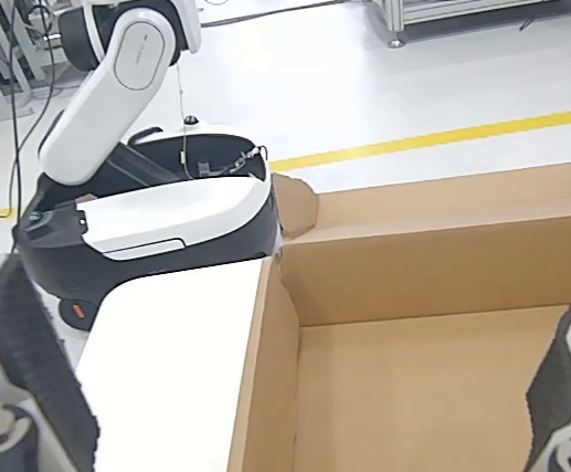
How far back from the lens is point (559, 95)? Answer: Around 219.9 cm
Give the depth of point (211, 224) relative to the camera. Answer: Around 134.0 cm
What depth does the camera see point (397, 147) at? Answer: Around 211.2 cm
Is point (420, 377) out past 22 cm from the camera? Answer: Yes
